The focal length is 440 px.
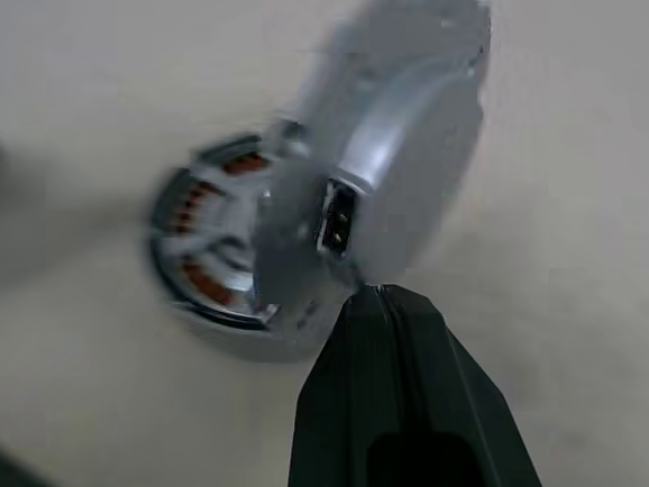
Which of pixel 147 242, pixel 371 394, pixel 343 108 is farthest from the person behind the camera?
pixel 147 242

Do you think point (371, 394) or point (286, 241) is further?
point (286, 241)

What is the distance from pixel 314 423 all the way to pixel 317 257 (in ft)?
0.133

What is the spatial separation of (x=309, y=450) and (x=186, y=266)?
0.376ft

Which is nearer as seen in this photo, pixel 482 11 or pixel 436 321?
pixel 436 321

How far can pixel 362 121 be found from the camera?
86 millimetres

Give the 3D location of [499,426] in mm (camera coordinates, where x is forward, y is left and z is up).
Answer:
(61, -24, -26)

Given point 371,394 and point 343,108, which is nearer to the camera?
point 371,394

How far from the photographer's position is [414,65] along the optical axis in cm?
8.8

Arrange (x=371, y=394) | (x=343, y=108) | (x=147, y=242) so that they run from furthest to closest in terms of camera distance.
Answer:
(x=147, y=242)
(x=343, y=108)
(x=371, y=394)

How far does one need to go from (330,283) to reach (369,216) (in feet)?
0.064

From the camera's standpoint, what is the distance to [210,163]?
189 millimetres

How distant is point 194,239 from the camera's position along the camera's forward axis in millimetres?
167

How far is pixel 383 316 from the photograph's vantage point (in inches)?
2.99

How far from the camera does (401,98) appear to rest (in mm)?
88

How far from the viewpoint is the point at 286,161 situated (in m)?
0.080

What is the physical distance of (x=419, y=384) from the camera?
6.3 cm

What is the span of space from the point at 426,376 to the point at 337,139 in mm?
46

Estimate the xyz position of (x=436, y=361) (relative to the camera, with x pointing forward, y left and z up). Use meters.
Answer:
(0.066, -0.017, -0.018)

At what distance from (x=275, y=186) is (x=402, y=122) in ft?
0.094

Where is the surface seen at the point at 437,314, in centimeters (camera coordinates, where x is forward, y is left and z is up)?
(7.5, -1.9, -1.2)

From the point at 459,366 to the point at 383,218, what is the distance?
0.129 ft

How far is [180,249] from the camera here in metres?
0.165
